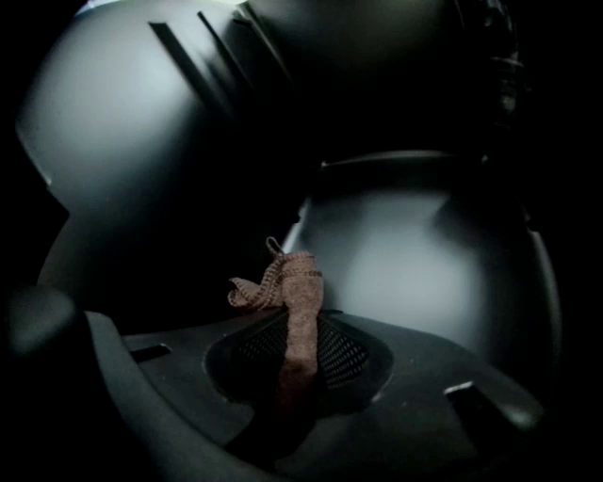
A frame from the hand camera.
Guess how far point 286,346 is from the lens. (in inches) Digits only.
4

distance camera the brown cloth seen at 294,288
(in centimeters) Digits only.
10

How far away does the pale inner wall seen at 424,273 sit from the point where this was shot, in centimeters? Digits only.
10

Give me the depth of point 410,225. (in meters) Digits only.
0.12

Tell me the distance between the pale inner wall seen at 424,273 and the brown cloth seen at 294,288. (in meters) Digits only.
0.11

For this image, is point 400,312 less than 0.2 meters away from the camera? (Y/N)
Y

